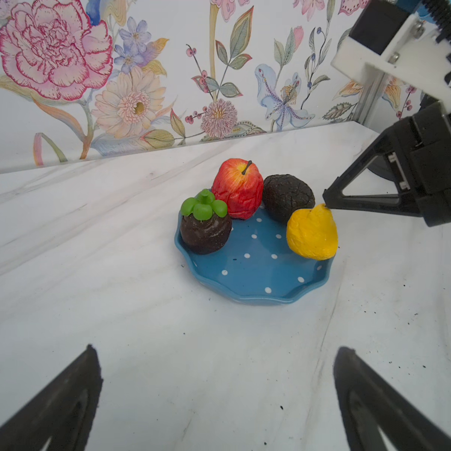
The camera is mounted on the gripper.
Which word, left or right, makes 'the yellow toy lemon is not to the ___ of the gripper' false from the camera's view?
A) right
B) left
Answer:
A
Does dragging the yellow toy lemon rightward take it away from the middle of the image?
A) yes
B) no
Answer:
A
